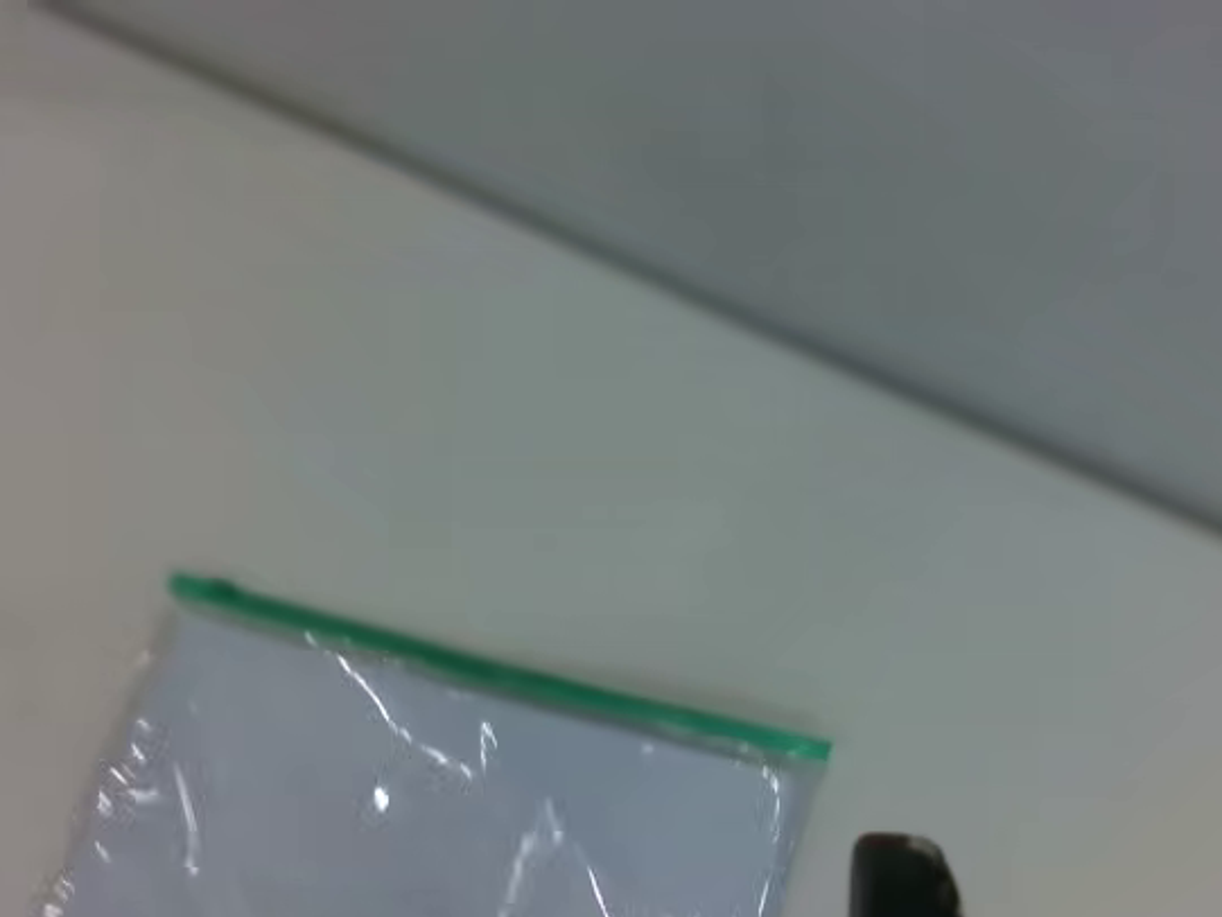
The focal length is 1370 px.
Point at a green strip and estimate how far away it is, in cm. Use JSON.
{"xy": [525, 683], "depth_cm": 66.2}
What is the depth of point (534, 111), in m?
0.672
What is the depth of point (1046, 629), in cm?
67.5
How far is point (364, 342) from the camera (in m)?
0.739
